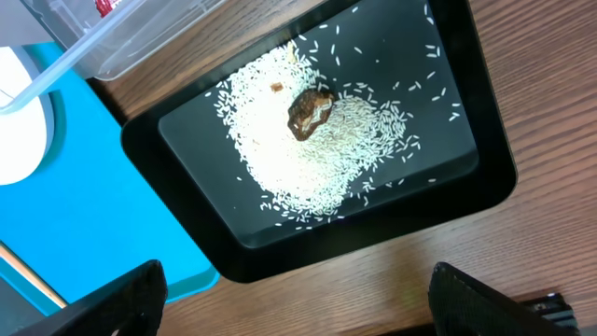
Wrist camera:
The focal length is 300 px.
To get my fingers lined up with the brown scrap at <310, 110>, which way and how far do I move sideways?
1.0 cm right.
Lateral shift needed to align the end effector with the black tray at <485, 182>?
15.5 cm right.
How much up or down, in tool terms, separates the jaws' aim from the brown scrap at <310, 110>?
1.4 cm up.
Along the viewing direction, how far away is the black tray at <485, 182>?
About 24.8 cm.
